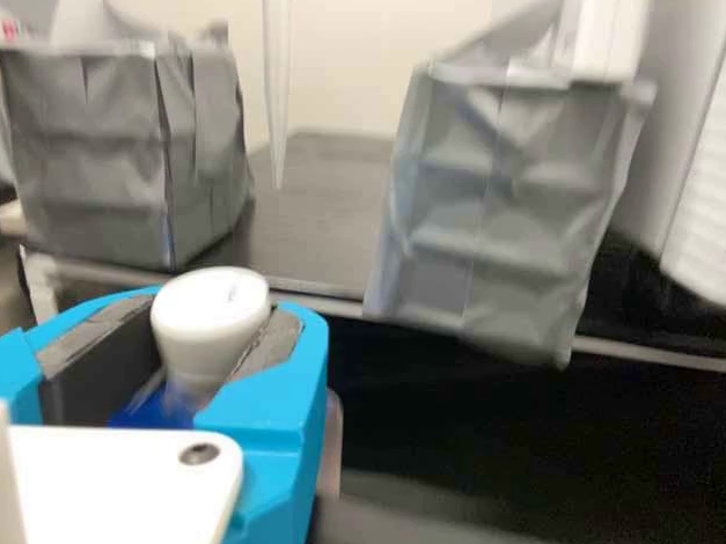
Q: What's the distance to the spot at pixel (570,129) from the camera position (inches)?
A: ~7.3 inches.
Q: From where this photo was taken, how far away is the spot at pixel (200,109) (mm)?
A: ~277 millimetres.
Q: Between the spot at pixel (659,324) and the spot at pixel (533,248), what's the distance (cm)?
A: ~9.5 centimetres.
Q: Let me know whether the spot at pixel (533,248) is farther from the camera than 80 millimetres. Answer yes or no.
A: Yes.
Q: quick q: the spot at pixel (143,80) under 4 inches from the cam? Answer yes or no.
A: No.
